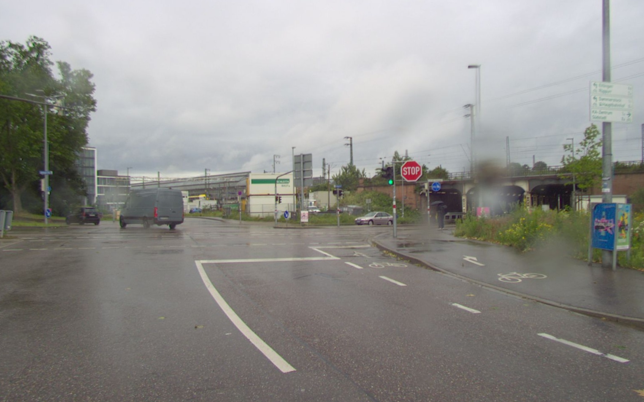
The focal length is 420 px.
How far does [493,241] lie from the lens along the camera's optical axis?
1384 centimetres

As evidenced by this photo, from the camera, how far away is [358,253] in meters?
12.5

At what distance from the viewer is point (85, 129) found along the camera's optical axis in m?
51.9

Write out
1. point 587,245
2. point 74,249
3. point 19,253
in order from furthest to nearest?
point 74,249 → point 19,253 → point 587,245

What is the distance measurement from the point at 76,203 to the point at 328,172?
35.1 m

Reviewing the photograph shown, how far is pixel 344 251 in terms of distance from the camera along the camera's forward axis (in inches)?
516

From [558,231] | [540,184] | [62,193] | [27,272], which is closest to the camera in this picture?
[27,272]

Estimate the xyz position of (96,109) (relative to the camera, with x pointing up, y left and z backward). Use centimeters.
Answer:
(1176, 2977, -5524)

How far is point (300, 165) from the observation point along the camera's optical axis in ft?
112

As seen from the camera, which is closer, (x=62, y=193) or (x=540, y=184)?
(x=540, y=184)

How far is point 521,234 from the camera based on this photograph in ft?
37.1

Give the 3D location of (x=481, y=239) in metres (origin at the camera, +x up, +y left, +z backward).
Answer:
(-1.31, -5.53, -14.66)

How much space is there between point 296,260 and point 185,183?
1999 inches

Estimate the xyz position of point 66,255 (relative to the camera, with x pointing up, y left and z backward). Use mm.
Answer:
(-1461, 7013, -11529)

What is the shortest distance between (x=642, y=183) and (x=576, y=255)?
142 feet

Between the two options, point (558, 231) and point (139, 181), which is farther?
point (139, 181)

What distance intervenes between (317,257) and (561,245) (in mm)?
5994

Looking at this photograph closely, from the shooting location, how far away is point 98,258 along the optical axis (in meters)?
11.1

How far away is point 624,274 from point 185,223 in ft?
77.4

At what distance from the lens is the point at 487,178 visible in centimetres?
5347

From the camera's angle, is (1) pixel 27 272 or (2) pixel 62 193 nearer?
(1) pixel 27 272

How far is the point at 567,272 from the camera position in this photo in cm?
997

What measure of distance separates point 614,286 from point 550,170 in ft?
157
